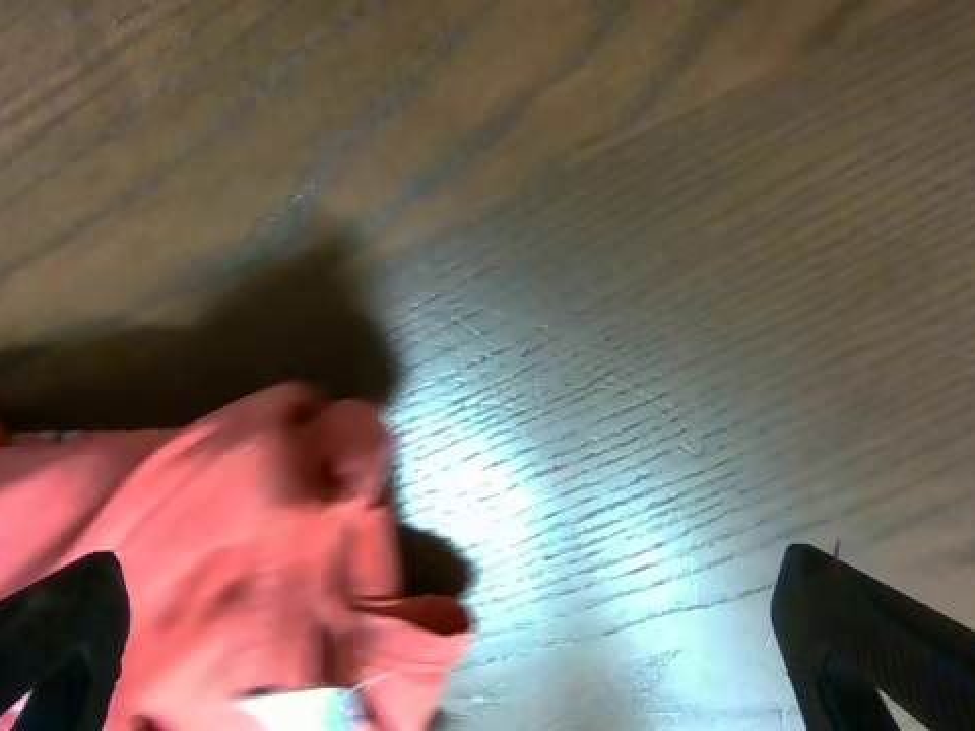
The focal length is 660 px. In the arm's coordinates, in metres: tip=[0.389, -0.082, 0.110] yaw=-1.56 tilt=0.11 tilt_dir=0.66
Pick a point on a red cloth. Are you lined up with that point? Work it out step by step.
Red cloth: pixel (236, 506)
Spot straight below the gripper: (473, 346)
Offset right in the image ≈ -0.067 m
Offset up in the image ≈ -0.041 m
Image right, in the arm's axes = (cos(yaw), sin(yaw)) = (cos(-1.56), sin(-1.56)) = (0.011, -1.000)
Image up, in the arm's axes = (-sin(yaw), cos(yaw)) = (1.000, 0.011)
Move = offset right × image right + offset up × image up = -0.067 × (0.011, -1.000) + (-0.041) × (1.000, 0.011) = (-0.042, 0.067) m
Goal = tip + move = (0.389, -0.082) + (-0.042, 0.067) = (0.347, -0.015) m
Length of the move = √((-0.042)² + 0.067²) = 0.079 m
Lined up (within 0.02 m)? 0.079 ≥ 0.02, so no
